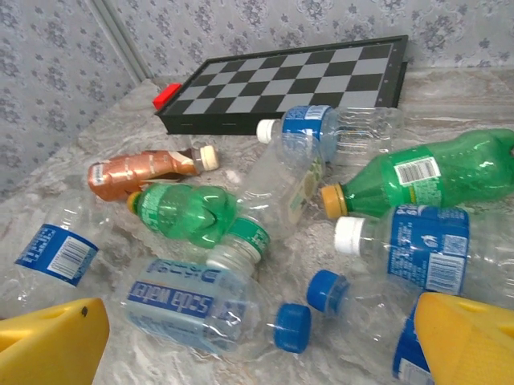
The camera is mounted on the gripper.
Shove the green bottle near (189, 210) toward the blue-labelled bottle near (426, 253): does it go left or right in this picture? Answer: Right.
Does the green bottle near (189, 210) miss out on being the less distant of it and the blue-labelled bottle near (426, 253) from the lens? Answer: Yes.
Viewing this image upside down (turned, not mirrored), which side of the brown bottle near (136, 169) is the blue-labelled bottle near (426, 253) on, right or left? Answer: Left.
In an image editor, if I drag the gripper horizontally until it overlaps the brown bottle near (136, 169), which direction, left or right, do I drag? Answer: Left.
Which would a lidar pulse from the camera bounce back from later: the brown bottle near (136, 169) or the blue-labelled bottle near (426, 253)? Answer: The brown bottle.
